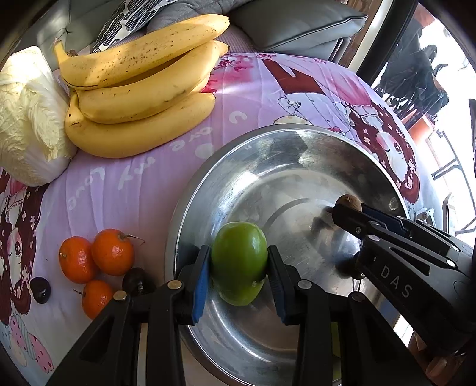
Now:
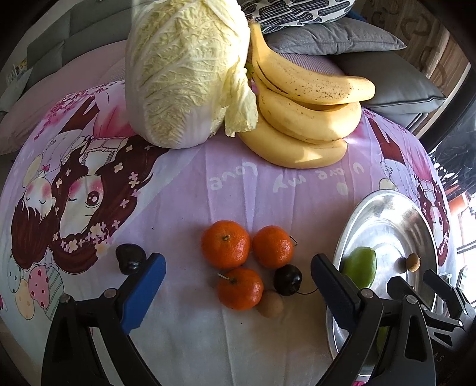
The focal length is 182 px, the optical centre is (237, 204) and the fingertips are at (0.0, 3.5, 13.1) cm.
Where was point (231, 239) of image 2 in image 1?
[68, 256]
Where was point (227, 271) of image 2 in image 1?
[84, 286]
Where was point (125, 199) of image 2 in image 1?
[31, 241]
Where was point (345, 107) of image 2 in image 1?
[184, 56]
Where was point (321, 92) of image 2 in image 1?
[127, 60]
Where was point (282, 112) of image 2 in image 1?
[93, 107]
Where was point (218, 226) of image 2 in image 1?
[63, 246]
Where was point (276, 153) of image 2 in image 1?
[111, 148]
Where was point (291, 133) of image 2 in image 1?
[114, 120]
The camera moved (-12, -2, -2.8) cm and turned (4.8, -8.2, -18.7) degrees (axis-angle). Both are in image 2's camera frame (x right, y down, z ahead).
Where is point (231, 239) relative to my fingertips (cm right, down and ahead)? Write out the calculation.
Same point in image 1: (68, 256)
Lens distortion: too large to triangulate
Estimated depth ≈ 13.6 cm
Right of the camera = (x - centre x) * depth / focal length = (231 - 237) * 13.6 / 182 = -0.4 cm
Down from the camera = (y - centre y) * depth / focal length = (239 - 204) * 13.6 / 182 = 2.6 cm
Offset = (right, down, depth) - fingertips = (-0.4, 2.6, 13.6) - (0.0, 3.5, 13.1) = (-0.4, -0.9, 0.5) cm
Between the fingers? maybe
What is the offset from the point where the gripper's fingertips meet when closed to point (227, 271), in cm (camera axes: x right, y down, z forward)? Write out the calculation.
Same point in image 1: (84, 286)
Lens distortion: too large to triangulate
Estimated depth ≈ 14.2 cm
Right of the camera ≈ -0.8 cm
Down from the camera ≈ 5.5 cm
Offset = (right, down, depth) - fingertips = (-0.8, 5.5, 14.2) - (0.0, 3.5, 13.1) = (-0.8, 2.0, 1.1) cm
Between the fingers? no
